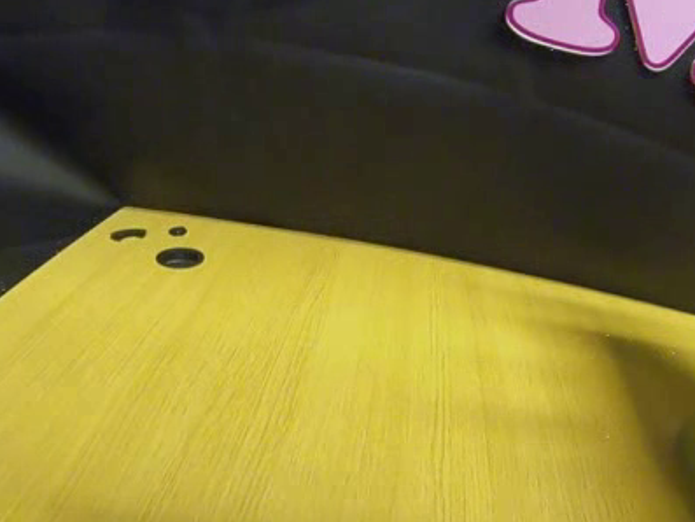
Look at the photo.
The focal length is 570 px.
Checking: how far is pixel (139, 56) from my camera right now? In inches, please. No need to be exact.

Depth: 22 inches.

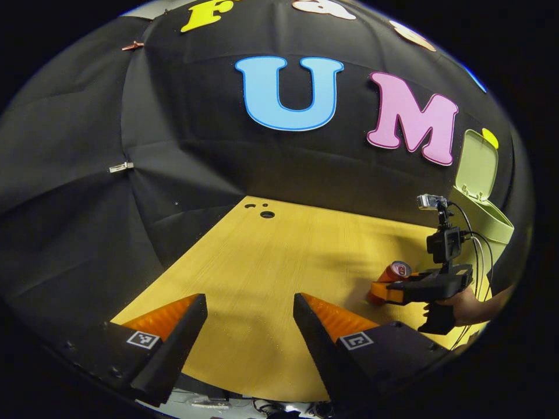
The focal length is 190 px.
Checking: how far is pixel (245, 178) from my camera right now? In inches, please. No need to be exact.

Depth: 28 inches.

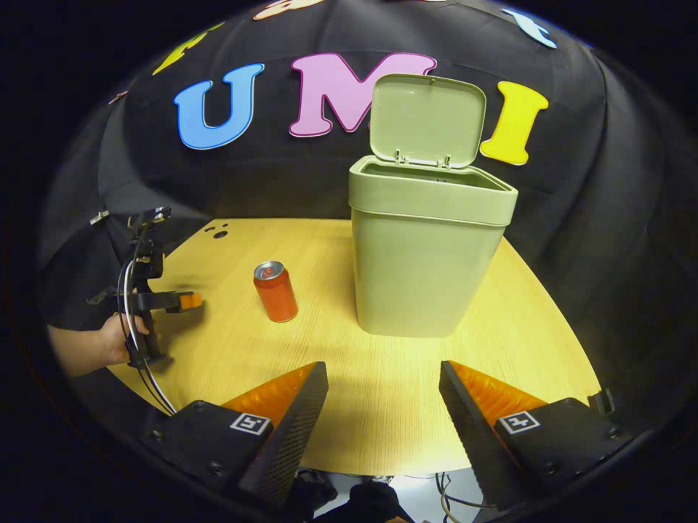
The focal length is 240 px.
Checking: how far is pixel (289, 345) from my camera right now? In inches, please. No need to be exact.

Depth: 14 inches.

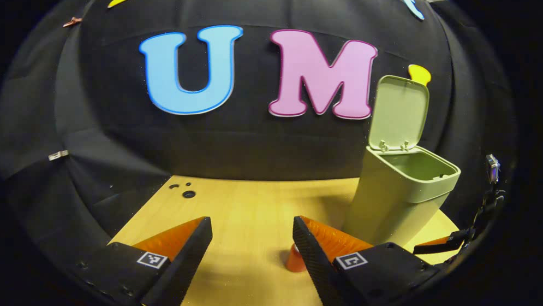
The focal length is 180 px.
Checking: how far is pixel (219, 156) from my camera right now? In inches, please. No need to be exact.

Depth: 24 inches.

